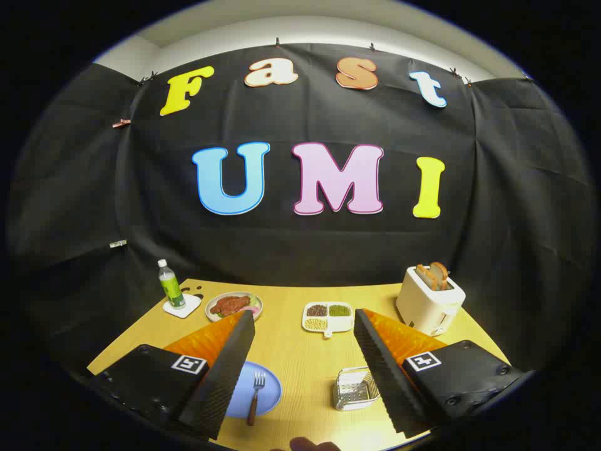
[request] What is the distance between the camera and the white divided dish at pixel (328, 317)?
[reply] Close to 57.6 cm.
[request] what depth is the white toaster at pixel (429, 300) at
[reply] It's about 40.0 cm away.
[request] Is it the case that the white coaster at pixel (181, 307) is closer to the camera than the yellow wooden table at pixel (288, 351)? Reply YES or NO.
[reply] NO
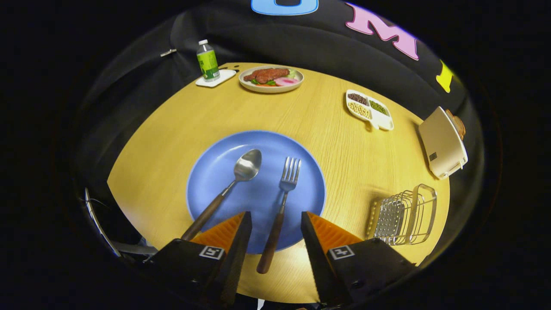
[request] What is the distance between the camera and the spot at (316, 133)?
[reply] Close to 27.4 cm.
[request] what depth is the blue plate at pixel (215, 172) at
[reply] It's about 21.3 cm away.
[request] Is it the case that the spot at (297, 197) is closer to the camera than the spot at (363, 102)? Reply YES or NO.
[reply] YES
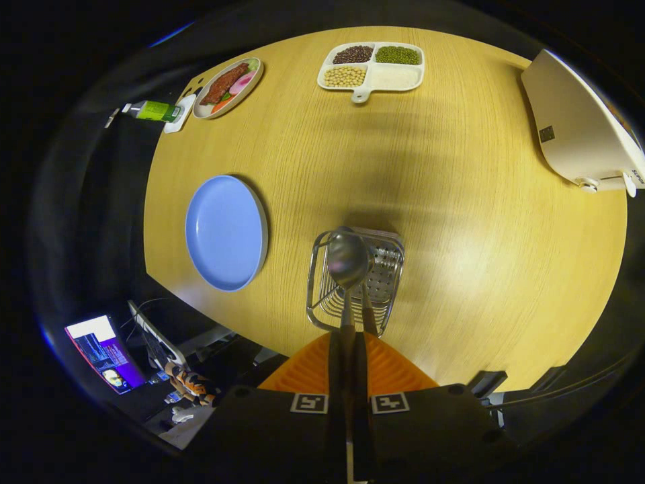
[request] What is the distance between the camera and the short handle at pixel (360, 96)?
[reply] Close to 24.0 cm.
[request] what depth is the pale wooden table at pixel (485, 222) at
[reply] It's about 20.9 cm away.
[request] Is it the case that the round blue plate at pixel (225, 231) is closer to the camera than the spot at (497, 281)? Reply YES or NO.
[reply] NO
